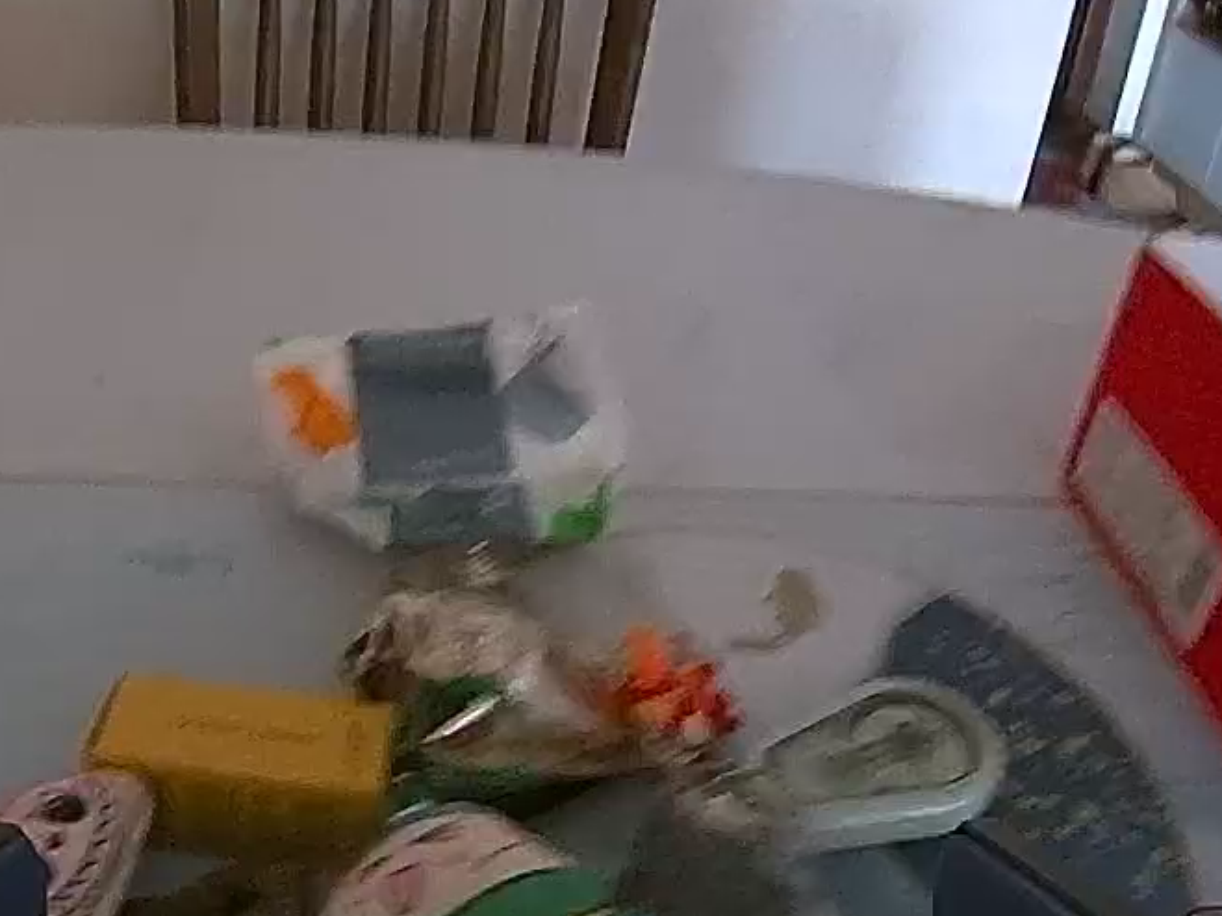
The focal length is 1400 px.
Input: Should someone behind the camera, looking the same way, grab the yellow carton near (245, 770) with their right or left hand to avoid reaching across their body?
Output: left
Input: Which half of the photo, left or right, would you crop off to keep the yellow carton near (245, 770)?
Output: right
